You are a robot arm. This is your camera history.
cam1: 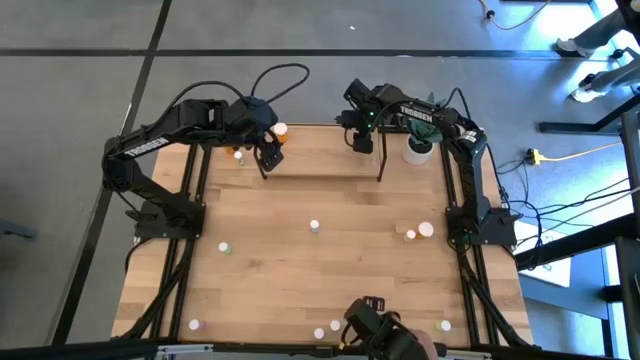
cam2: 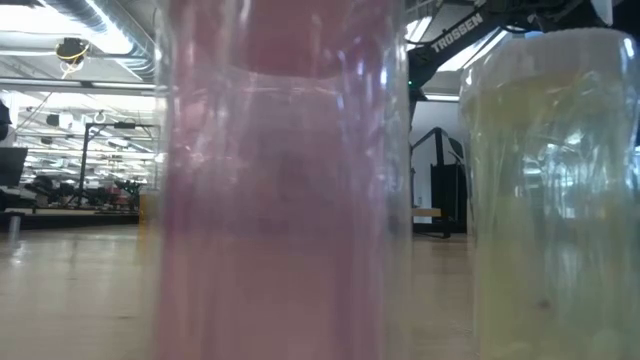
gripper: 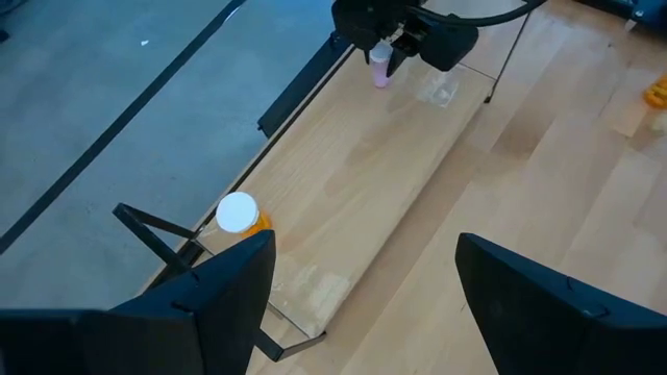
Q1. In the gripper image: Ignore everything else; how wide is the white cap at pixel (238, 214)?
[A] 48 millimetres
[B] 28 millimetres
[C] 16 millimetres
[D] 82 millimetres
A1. [A] 48 millimetres

